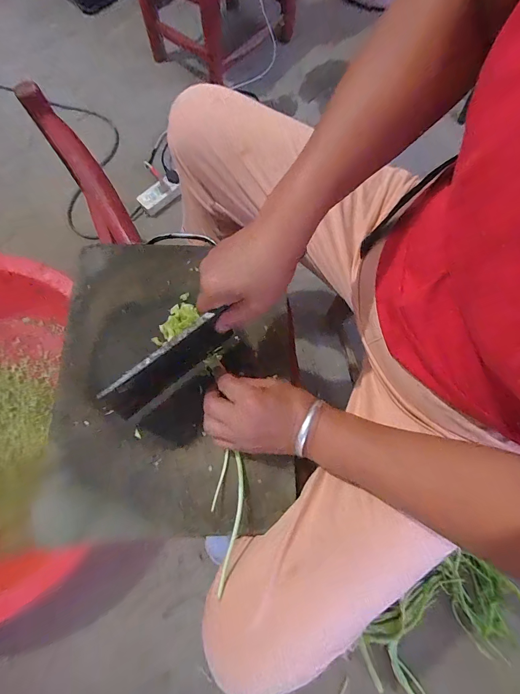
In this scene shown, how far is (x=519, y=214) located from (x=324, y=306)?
620 millimetres

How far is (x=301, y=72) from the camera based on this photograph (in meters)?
1.063

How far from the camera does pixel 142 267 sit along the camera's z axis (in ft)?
1.462

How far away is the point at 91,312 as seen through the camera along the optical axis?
16.55 inches

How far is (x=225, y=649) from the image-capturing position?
0.267 meters

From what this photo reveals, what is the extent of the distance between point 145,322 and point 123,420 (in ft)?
0.412

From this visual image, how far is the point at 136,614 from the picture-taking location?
2.252 feet

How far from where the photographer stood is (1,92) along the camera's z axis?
1.038 meters

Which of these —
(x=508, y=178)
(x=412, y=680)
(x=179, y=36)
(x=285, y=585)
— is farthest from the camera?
(x=179, y=36)

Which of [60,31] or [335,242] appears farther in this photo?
[60,31]

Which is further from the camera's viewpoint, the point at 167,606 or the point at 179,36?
the point at 179,36

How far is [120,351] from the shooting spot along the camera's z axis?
0.412 meters

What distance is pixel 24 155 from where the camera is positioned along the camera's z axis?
1.008 m

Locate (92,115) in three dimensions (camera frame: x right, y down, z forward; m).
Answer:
(-0.499, -0.690, 0.988)

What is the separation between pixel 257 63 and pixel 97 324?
3.547ft

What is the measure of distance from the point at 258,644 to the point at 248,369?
267mm

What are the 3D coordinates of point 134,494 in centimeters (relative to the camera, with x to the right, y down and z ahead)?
(-13.8, 16.3, 36.6)

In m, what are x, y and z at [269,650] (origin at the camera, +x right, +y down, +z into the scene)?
(0.008, 0.246, 0.268)

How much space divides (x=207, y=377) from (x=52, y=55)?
134.3 centimetres

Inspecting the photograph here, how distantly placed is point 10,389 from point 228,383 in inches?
27.33

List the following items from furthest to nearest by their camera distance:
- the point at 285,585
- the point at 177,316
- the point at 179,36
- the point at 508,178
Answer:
the point at 179,36, the point at 177,316, the point at 285,585, the point at 508,178

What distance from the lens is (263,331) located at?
418 millimetres

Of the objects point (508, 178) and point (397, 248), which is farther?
point (397, 248)
